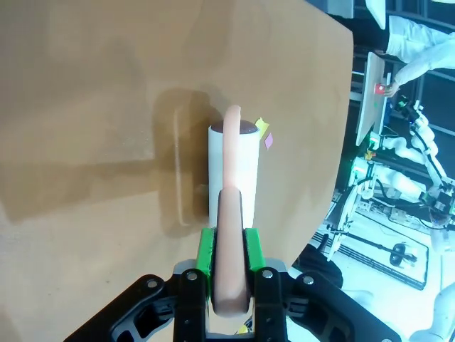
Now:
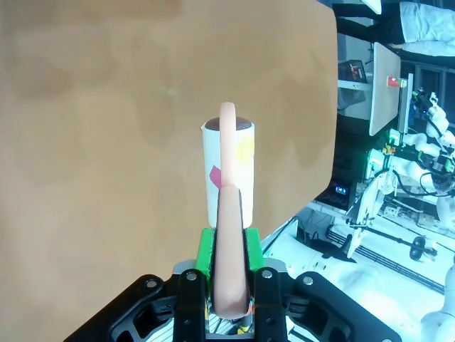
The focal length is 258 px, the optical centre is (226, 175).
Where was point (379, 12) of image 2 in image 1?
[383, 27]
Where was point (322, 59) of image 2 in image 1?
[340, 92]
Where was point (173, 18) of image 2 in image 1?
[217, 79]
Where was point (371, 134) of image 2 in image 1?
[357, 144]
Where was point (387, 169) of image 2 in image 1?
[371, 178]
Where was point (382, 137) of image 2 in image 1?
[364, 143]
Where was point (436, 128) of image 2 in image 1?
[422, 140]
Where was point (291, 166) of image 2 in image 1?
[304, 214]
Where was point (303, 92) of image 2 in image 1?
[324, 135]
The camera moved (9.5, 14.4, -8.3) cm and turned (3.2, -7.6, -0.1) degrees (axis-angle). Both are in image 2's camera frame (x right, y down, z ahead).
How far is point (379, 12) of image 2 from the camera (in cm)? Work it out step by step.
Match in image 1: (383, 27)
Lens distortion: too large to triangulate
Depth ≈ 85.8 cm
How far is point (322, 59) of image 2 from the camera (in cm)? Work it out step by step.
Match in image 1: (340, 92)
Lens distortion: too large to triangulate
Depth ≈ 62.9 cm
